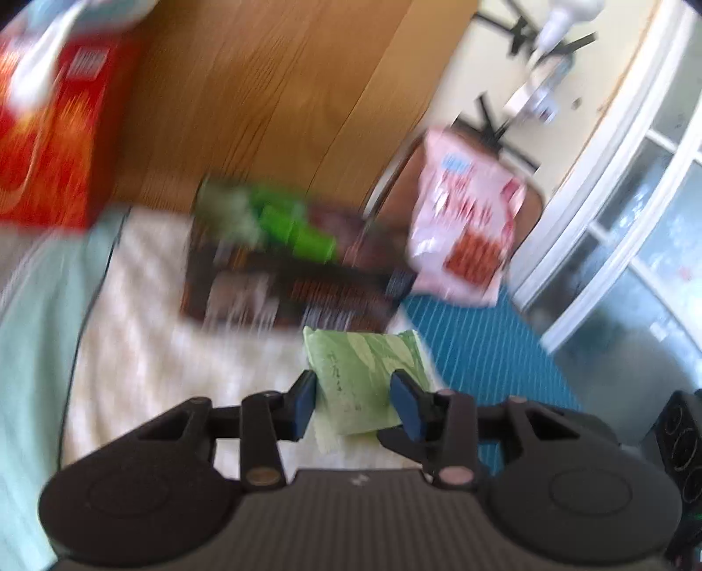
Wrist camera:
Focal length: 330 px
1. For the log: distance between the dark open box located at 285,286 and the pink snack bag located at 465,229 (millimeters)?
279mm.
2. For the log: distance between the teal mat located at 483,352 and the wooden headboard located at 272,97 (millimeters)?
405mm.
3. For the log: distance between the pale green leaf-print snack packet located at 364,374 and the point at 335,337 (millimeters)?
23mm.
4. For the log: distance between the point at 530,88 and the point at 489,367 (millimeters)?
396mm.
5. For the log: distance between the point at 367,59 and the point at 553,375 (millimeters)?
521mm.
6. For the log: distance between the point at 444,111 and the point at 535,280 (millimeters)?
441mm.
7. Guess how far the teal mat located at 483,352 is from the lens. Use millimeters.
400mm.
